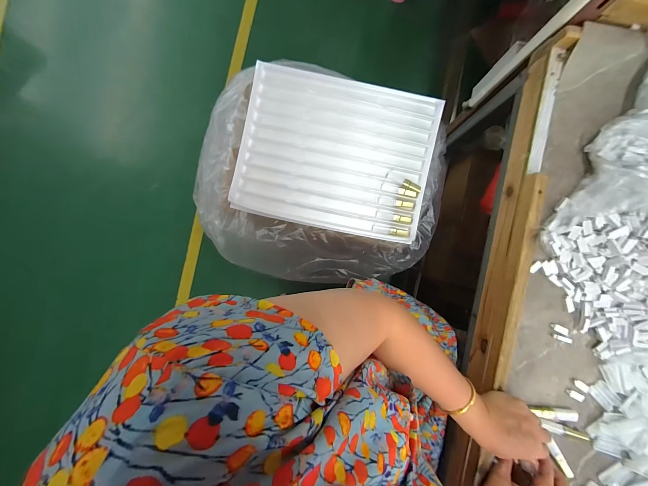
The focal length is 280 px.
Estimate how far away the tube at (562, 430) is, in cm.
42.1
